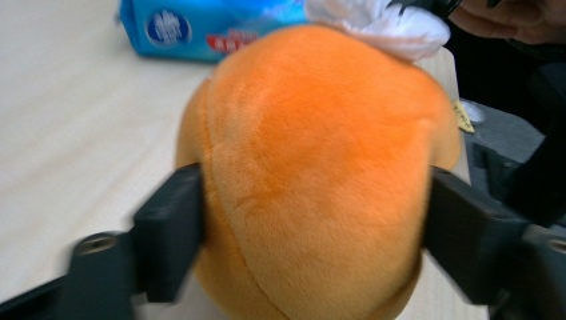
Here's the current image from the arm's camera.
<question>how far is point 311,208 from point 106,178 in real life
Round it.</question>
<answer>15 cm.</answer>
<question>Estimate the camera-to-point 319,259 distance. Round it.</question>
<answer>7 cm.</answer>
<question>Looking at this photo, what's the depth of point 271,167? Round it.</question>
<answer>7 cm.</answer>
